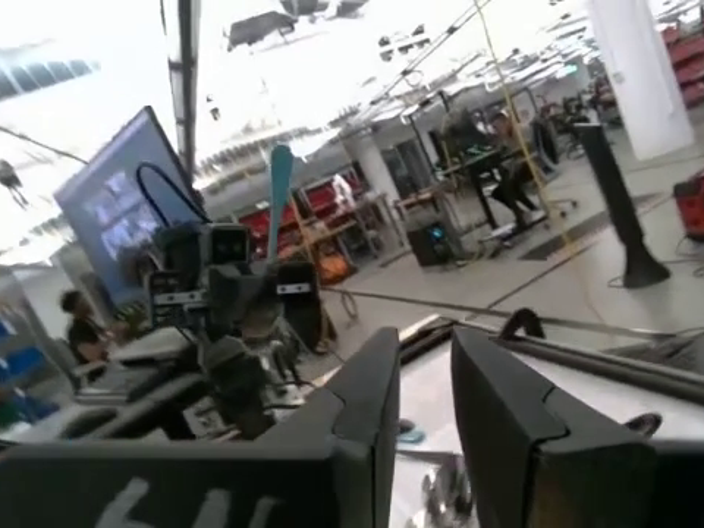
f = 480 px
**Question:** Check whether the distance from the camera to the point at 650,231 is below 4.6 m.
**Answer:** Yes.

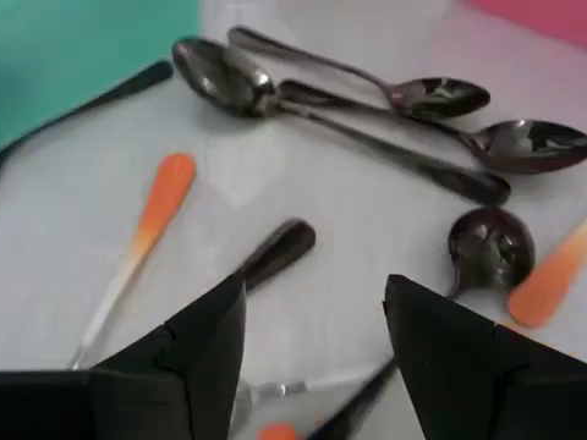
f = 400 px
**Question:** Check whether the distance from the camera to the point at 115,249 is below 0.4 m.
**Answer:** Yes.

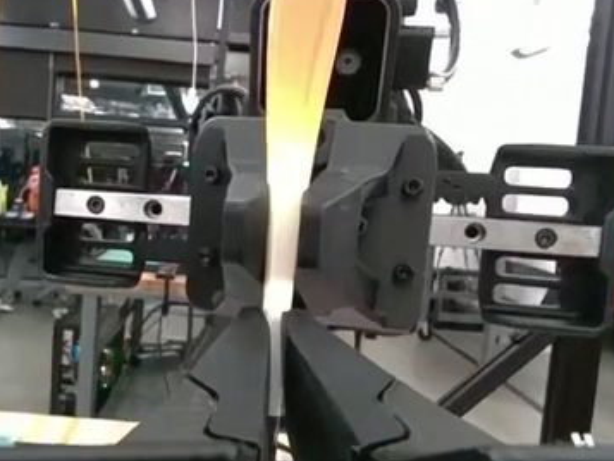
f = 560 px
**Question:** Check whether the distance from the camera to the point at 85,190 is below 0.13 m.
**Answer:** No.

